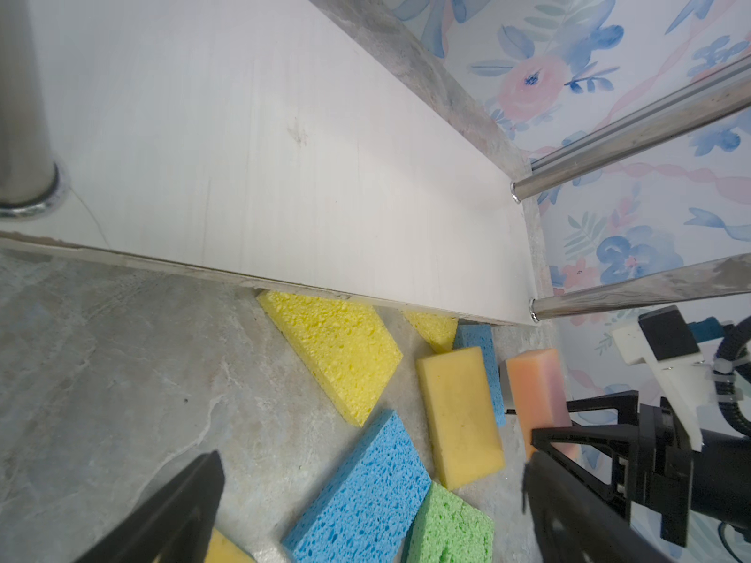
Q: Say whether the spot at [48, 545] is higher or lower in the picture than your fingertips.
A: lower
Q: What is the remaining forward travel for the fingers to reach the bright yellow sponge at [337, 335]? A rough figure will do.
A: 140 mm
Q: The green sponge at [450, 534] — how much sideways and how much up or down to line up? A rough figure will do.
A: 70 mm to the right; 226 mm down
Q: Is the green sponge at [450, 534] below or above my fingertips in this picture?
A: below
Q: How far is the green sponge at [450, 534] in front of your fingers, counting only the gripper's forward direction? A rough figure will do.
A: 96 mm
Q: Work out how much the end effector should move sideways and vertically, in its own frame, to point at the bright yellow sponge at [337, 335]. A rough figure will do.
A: 28 mm to the left; 54 mm down
